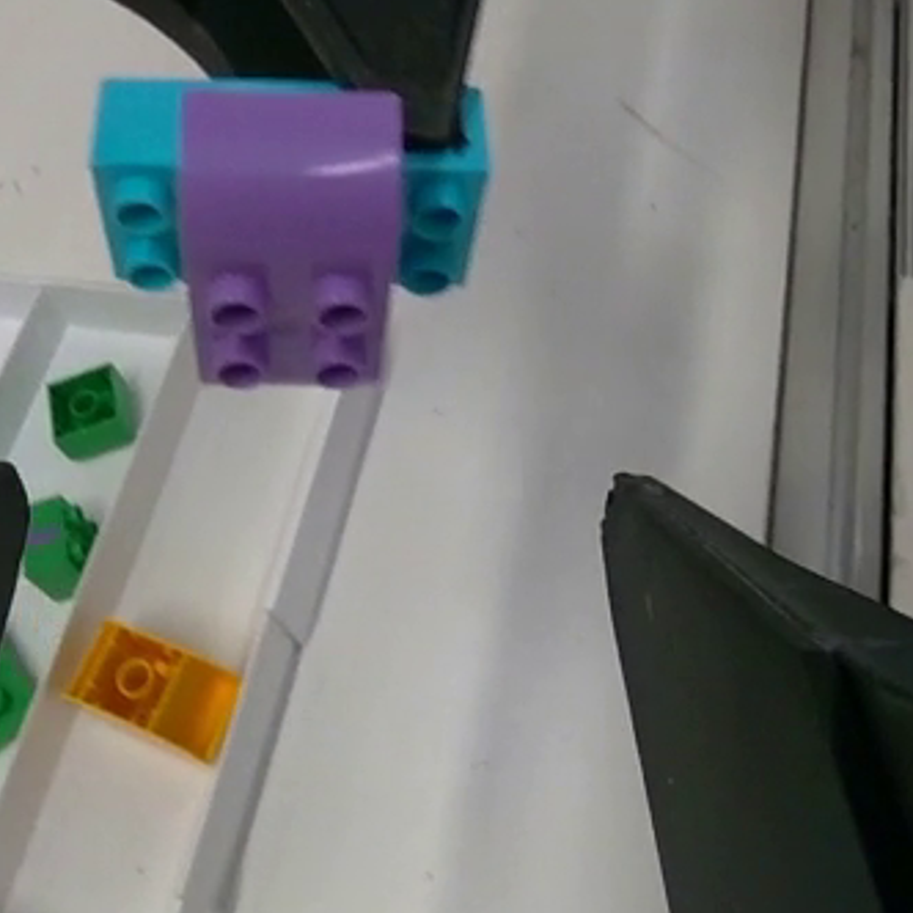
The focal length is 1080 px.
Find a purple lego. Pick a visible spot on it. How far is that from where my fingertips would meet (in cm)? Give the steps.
Where the fingertips would meet: pixel (302, 499), depth ~ 14.9 cm
Purple lego: pixel (287, 174), depth ~ 15.1 cm
Ahead = object depth - fingertip depth = 15.1 - 14.9 = 0.2 cm
Right of the fingertips ~ -0.2 cm
Down from the fingertips ~ -4.5 cm
Straight-line distance = sqrt(ahead**2 + right**2 + down**2) = sqrt(0.2**2 + (-0.2)**2 + (-4.5)**2) = 4.5 cm
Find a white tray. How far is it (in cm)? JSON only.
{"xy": [81, 903], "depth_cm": 38.3}
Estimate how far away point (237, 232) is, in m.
0.159
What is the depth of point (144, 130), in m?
0.172
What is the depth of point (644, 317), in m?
0.466
